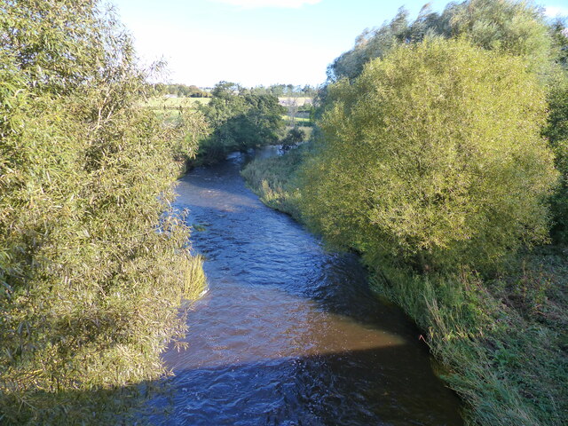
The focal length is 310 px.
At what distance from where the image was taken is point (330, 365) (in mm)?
13586

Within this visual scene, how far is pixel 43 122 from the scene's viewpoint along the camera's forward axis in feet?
21.8

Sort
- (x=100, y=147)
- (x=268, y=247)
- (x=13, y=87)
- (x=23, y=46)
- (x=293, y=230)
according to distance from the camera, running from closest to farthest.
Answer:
(x=13, y=87) < (x=23, y=46) < (x=100, y=147) < (x=268, y=247) < (x=293, y=230)

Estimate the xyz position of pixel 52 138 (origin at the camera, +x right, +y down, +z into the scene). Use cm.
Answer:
(-483, -157, 650)

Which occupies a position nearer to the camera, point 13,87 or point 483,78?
point 13,87

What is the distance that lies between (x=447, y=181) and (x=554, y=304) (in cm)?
655

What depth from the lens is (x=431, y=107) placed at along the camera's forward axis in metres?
15.8

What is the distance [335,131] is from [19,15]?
16.7 m

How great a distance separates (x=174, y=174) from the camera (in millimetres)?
10734

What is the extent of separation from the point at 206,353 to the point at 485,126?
16.6 meters

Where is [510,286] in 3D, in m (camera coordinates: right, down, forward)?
(11.05, 3.57, 15.17)

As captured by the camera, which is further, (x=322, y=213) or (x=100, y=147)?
(x=322, y=213)

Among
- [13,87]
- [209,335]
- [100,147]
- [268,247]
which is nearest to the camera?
[13,87]

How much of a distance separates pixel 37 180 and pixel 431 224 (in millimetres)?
14630

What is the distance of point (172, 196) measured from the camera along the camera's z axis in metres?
10.7

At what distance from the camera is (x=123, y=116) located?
9.30 m

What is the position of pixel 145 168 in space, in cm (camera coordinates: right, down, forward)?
(-407, -132, 918)

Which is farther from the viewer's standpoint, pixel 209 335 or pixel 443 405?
pixel 209 335

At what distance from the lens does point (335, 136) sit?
2047cm

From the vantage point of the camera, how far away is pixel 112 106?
928 cm

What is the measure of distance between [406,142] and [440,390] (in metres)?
10.9

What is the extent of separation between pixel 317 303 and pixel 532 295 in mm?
10277

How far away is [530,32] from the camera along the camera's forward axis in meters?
23.2
